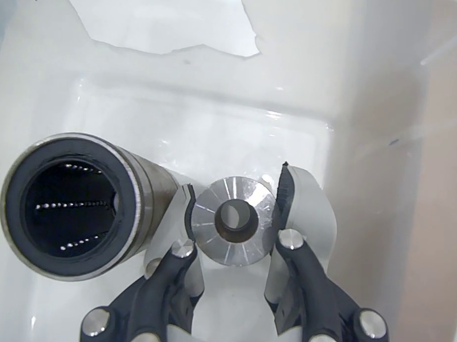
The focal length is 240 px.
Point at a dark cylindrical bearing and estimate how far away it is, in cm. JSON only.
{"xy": [81, 204], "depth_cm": 10.5}
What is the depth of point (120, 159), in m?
0.080
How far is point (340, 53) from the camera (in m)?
0.094
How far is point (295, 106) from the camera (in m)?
0.146
